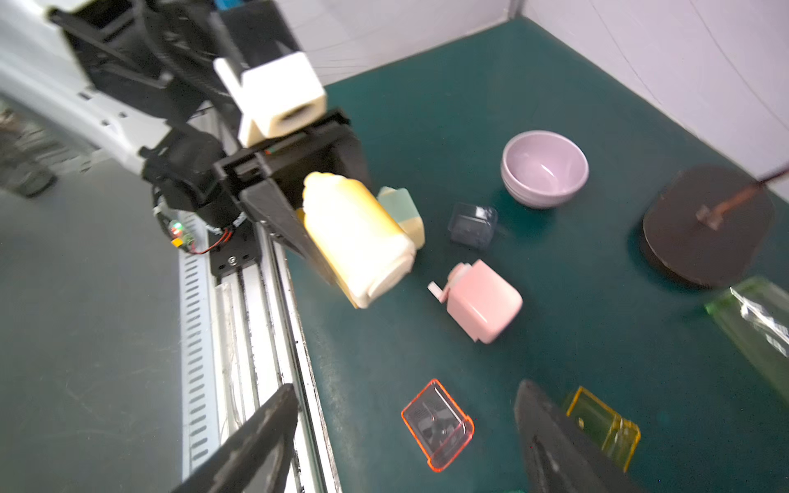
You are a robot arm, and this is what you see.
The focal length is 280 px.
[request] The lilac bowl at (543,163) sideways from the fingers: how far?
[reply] Right: 0.217 metres
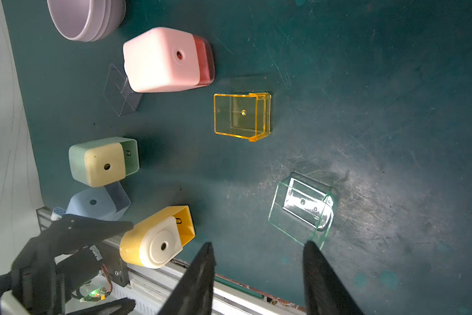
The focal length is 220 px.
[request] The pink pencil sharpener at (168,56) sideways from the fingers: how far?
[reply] Left: 0.088 metres
